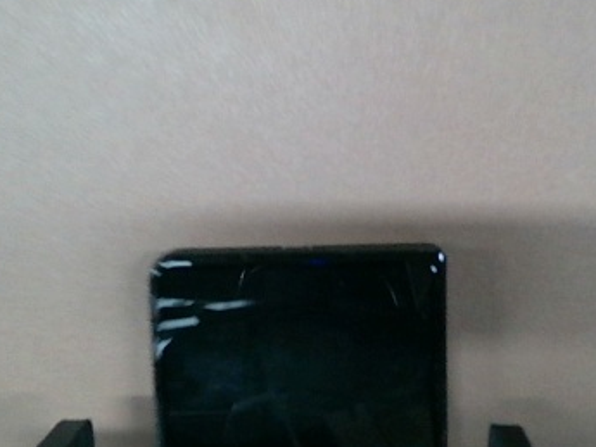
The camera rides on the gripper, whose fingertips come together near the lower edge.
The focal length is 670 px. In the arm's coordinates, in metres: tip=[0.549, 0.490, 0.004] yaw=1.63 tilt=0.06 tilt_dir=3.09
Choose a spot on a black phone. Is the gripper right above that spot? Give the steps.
Black phone: pixel (299, 418)
Going straight down, the gripper lands at: (297, 440)
Error right in the image ≈ 0.002 m
Error up in the image ≈ 0.010 m
Image right, in the arm's axes = (cos(yaw), sin(yaw)) = (cos(1.63), sin(1.63)) = (-0.059, 0.998)
Image up, in the arm's axes = (-sin(yaw), cos(yaw)) = (-0.998, -0.059)
Move = error right * image right + error up * image up = 0.002 * (-0.059, 0.998) + 0.010 * (-0.998, -0.059) = (-0.010, 0.001) m
Goal = tip + move = (0.549, 0.490) + (-0.010, 0.001) = (0.539, 0.491) m
Length of the move = sqrt((-0.010)^2 + 0.001^2) = 0.010 m
Lined up (within 0.02 m)? 0.010 < 0.02, so yes
